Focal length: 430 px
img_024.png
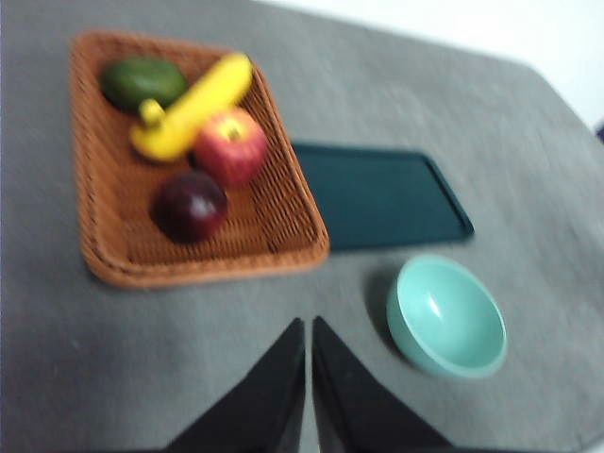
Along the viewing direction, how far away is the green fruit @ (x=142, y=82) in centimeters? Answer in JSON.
{"answer_cm": 41.8}
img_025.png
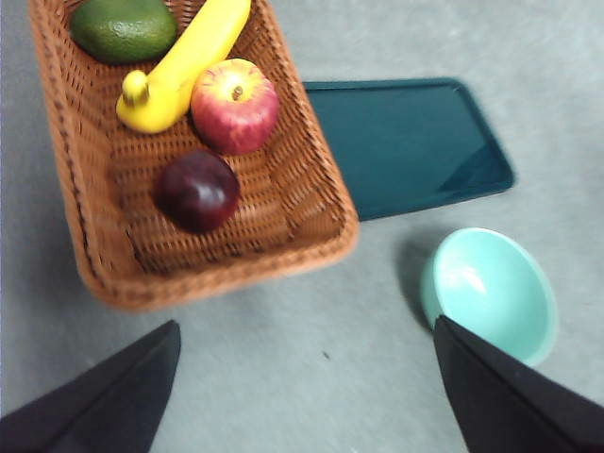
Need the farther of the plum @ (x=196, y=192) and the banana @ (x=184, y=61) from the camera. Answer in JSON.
{"answer": "banana"}
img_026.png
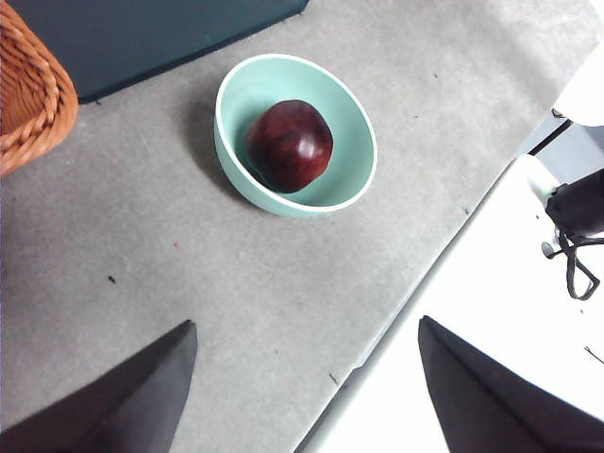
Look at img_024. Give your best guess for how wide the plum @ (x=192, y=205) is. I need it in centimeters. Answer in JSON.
{"answer_cm": 6.2}
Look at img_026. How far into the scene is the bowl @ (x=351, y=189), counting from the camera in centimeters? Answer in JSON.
{"answer_cm": 30.7}
